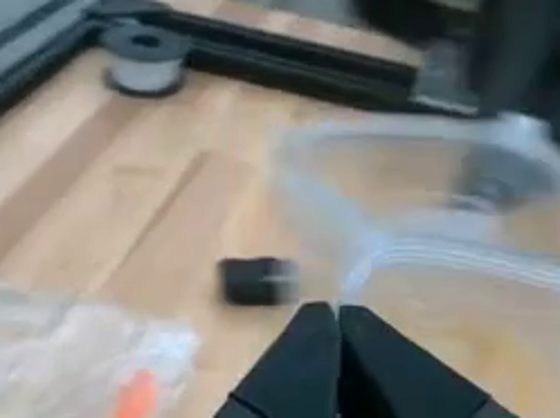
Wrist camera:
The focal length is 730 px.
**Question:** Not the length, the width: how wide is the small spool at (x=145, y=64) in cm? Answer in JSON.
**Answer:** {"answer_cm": 5.6}

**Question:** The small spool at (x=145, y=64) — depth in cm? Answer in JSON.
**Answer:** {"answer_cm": 56.9}

